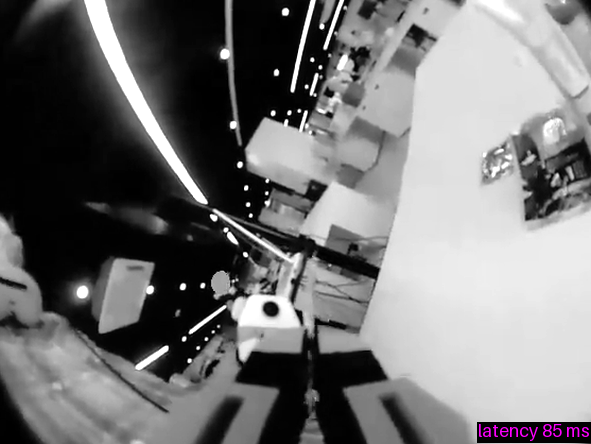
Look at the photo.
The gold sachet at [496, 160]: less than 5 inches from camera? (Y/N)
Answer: N
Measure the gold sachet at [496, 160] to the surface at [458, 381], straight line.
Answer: Looks like 11.7 inches.
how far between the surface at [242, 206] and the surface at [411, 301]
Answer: They're about 222.9 inches apart.
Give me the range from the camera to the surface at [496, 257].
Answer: Estimated at 6.9 inches.
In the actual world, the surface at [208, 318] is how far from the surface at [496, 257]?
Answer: Just about 241.3 inches.
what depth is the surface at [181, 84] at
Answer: Roughly 84.1 inches.
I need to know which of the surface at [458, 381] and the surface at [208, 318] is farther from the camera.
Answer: Probably the surface at [208, 318].
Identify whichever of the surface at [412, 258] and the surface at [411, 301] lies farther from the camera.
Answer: The surface at [412, 258] is the farther one.
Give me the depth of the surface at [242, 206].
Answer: I'd estimate 225.3 inches.
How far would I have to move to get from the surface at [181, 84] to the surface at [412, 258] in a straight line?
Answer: It's about 119.3 inches.
